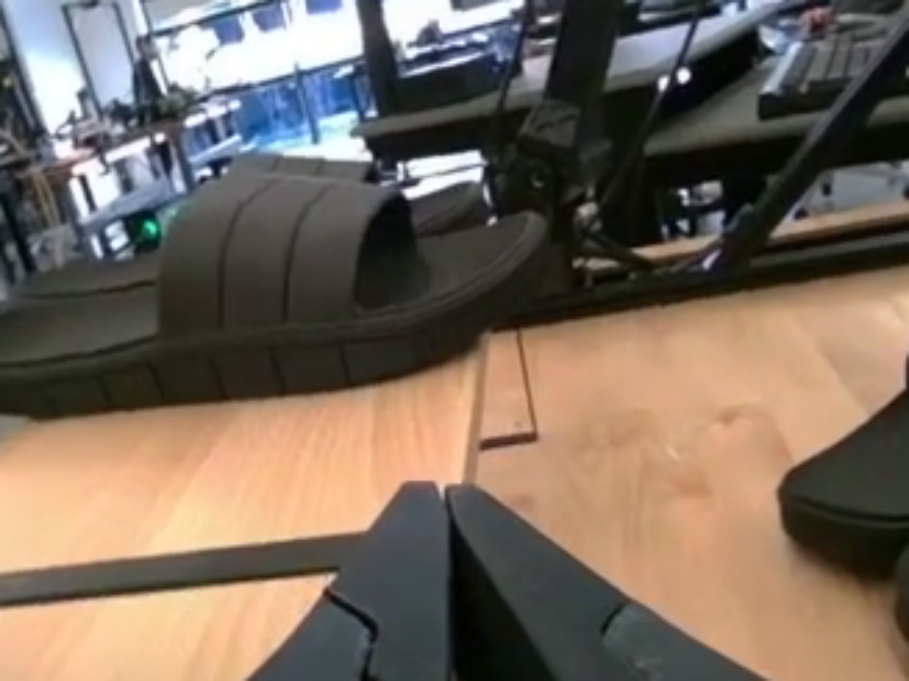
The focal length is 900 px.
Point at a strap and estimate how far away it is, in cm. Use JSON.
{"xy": [273, 237], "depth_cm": 33.7}
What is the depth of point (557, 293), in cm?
78.3
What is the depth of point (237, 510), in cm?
26.7
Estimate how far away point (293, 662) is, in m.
0.064
